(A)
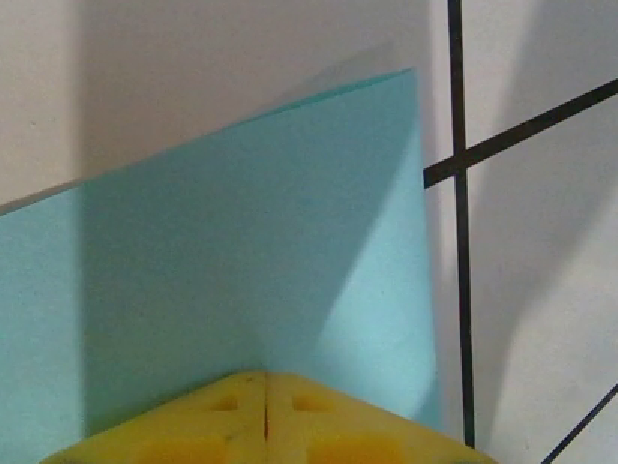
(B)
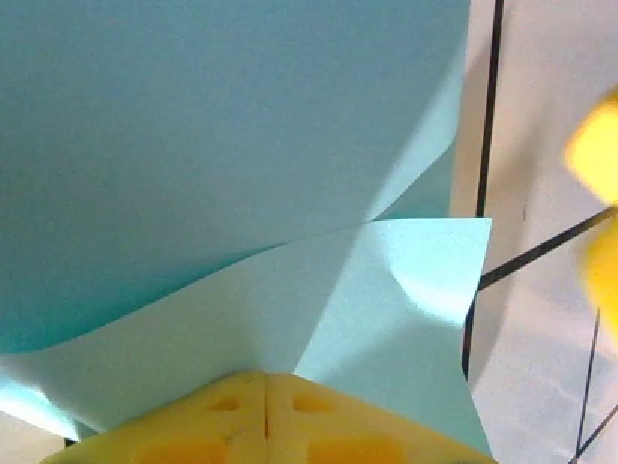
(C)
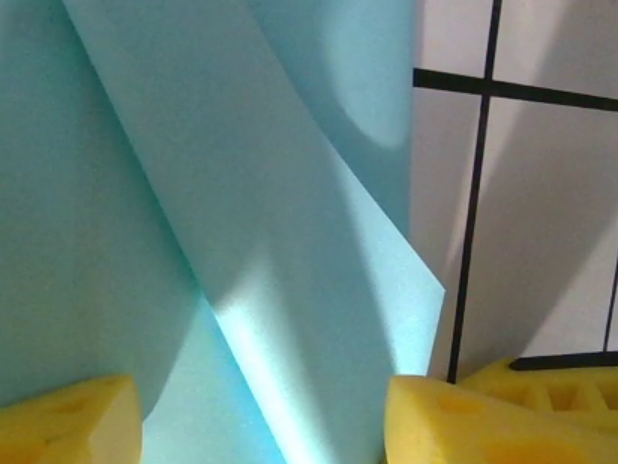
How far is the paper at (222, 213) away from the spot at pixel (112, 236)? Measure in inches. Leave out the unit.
0.7
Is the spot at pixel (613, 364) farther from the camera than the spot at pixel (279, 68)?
Yes
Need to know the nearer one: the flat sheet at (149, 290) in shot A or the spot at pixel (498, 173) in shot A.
flat sheet at (149, 290) in shot A
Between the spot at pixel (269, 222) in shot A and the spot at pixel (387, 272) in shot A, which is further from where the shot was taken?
spot at pixel (387, 272) in shot A
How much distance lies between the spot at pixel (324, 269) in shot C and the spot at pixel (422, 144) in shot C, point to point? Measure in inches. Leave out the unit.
1.7
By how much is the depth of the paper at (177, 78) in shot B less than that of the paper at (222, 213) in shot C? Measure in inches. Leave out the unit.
0.8
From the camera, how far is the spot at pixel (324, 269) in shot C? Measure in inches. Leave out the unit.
4.3
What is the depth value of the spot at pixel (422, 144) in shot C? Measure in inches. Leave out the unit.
5.2
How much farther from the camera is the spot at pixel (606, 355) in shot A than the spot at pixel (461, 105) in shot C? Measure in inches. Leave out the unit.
2.0
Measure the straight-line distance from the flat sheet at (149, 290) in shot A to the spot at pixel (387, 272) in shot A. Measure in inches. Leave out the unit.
1.9
